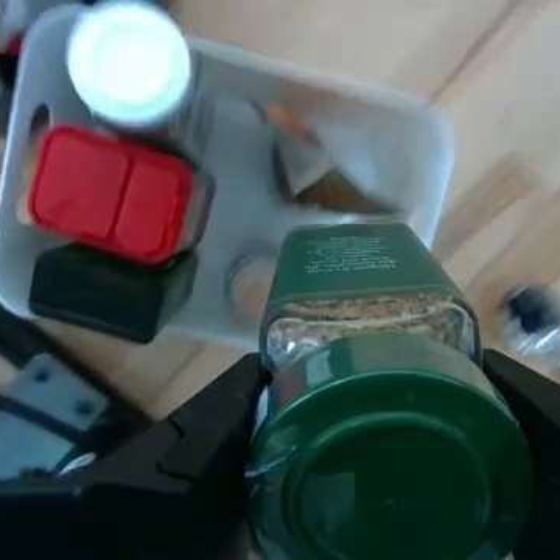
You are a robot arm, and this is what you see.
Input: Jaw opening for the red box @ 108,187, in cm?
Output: 6.6
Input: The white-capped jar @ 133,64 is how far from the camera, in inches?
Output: 7.5
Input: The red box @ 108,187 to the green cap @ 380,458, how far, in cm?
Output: 18.8
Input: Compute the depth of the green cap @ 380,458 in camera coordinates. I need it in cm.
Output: 7.5
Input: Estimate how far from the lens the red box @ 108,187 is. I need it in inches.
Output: 8.6
